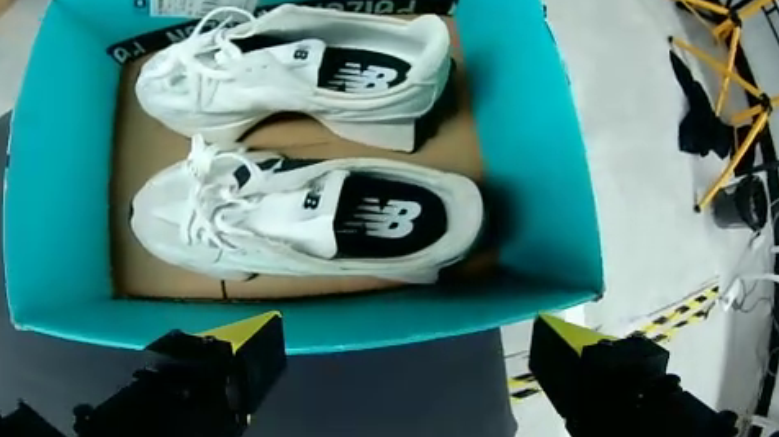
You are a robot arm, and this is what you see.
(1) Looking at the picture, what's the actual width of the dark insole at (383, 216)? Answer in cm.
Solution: 6.4 cm.
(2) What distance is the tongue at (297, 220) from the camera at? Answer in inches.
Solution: 7.6 in.
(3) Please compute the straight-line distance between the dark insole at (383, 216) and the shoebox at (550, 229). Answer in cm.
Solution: 10.7 cm.
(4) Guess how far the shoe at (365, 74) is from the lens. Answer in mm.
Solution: 272 mm.
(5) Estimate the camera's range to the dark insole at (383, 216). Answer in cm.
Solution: 20.5 cm.
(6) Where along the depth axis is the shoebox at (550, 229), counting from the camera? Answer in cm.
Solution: 21.1 cm.
